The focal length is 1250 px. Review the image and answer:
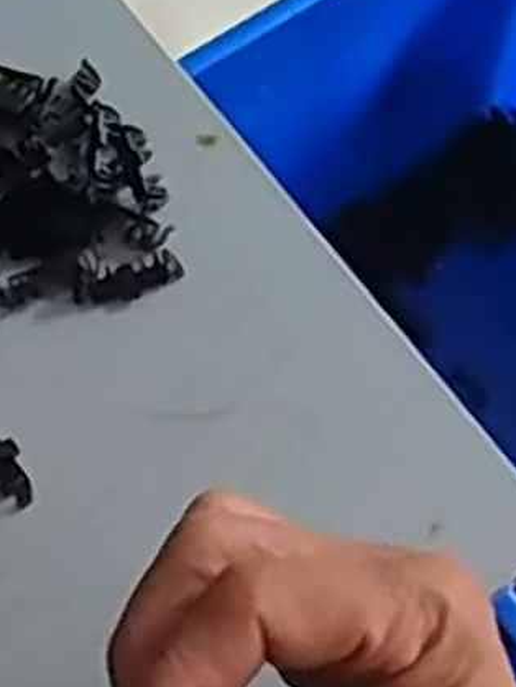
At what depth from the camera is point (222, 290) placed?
0.40 metres

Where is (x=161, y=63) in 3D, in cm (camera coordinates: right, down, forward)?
(-3.5, -10.1, 44.3)

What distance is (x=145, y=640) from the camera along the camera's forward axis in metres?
0.27

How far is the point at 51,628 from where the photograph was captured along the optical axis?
0.35 metres

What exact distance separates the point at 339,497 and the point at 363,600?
0.11 m

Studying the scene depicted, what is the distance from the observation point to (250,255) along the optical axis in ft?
1.33

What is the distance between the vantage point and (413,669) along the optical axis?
0.26 m

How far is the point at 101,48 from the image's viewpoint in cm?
44.2

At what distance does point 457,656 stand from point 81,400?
160 millimetres

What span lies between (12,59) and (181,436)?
0.16 meters

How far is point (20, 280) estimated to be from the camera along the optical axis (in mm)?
401

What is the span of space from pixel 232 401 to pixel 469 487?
0.07m

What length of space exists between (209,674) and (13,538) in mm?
124

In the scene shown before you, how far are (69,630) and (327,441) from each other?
9.3 cm

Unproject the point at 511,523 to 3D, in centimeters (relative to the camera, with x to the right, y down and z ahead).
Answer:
(7.3, 5.2, 36.9)

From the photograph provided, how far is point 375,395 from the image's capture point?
1.264 feet

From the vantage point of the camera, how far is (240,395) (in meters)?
0.39

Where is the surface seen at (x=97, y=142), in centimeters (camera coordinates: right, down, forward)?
(-5.5, -6.9, 42.2)
